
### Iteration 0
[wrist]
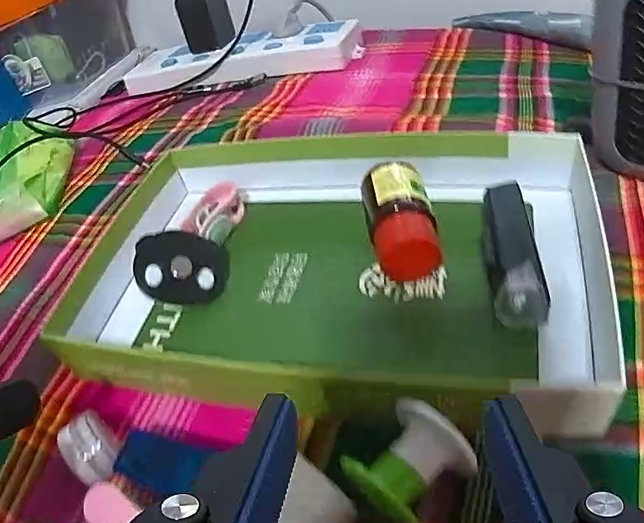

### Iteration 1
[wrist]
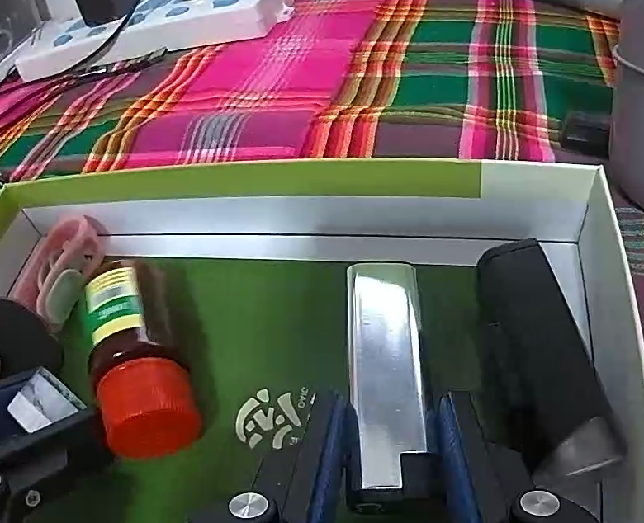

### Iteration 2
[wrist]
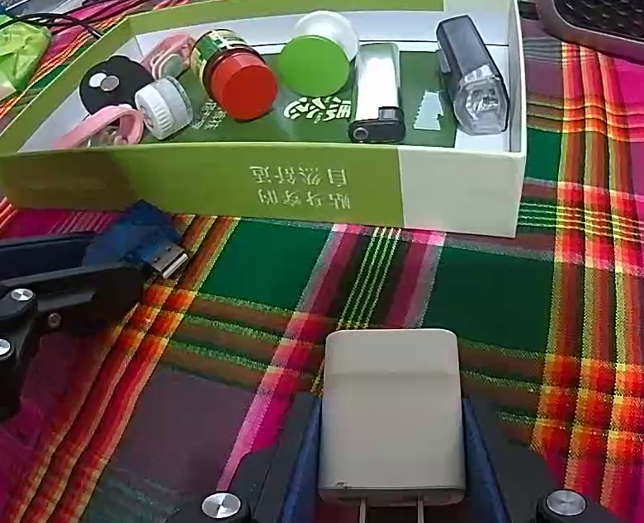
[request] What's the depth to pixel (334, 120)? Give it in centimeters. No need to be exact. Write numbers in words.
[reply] twenty-two centimetres
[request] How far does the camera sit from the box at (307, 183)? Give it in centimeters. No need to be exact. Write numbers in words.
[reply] seventeen centimetres
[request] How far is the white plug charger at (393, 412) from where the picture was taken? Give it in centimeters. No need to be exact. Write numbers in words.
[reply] eleven centimetres
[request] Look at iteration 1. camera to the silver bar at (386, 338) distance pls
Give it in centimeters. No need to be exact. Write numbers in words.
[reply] fourteen centimetres
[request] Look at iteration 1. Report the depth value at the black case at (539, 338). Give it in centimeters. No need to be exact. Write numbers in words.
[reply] eleven centimetres
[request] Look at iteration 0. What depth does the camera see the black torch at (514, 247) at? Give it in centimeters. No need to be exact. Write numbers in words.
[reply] nineteen centimetres
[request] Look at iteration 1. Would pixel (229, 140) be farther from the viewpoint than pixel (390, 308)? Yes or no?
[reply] yes
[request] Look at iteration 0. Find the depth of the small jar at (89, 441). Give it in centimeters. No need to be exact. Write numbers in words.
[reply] seventeen centimetres
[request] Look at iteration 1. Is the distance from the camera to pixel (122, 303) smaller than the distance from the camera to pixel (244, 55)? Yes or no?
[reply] yes
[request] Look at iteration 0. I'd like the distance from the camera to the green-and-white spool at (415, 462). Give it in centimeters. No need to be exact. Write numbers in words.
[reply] fourteen centimetres
